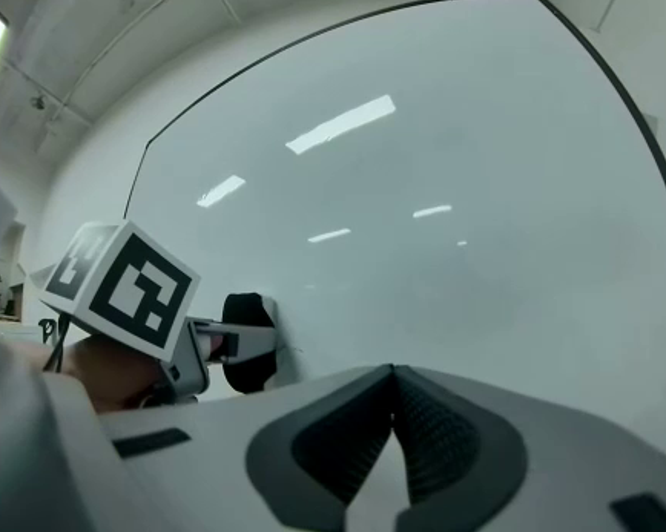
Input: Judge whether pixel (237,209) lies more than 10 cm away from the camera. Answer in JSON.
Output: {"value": true}
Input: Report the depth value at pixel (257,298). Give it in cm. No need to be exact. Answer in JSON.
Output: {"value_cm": 27}
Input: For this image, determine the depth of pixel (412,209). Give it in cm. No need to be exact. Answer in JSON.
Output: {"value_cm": 22}
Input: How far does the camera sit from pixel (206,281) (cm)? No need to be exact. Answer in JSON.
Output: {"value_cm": 35}
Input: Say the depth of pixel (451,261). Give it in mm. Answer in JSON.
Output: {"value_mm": 192}
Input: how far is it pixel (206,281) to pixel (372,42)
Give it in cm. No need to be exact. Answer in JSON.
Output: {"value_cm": 48}
